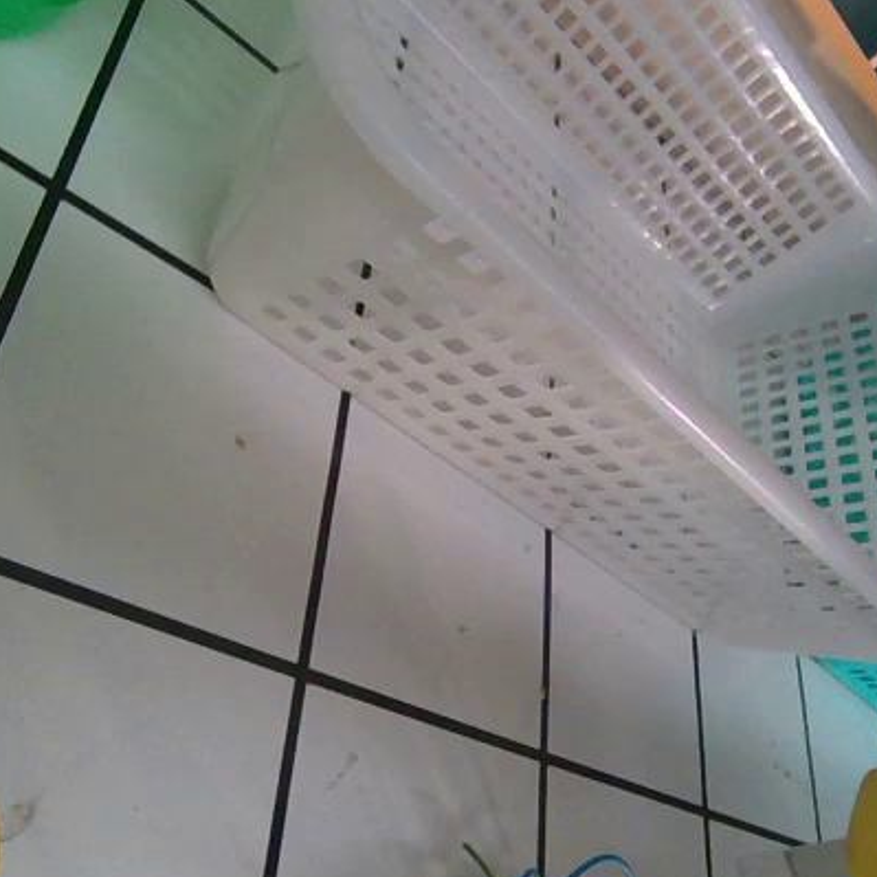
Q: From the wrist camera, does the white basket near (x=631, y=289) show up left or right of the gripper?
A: Right.
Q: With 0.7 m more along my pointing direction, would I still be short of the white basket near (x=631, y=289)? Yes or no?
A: No.
